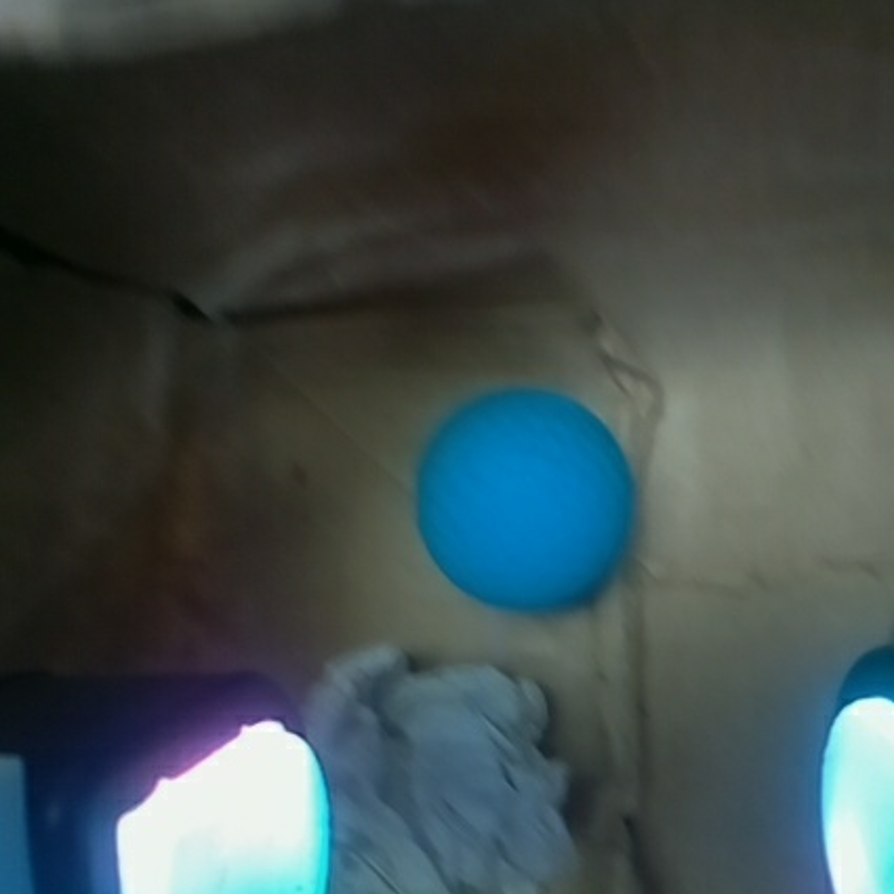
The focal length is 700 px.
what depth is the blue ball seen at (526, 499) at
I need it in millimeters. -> That's 122 millimeters.
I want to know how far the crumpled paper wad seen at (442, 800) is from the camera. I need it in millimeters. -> 115 millimeters or so.
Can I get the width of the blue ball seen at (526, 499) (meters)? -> Something like 0.040 meters.
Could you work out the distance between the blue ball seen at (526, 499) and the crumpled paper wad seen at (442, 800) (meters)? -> Approximately 0.053 meters.
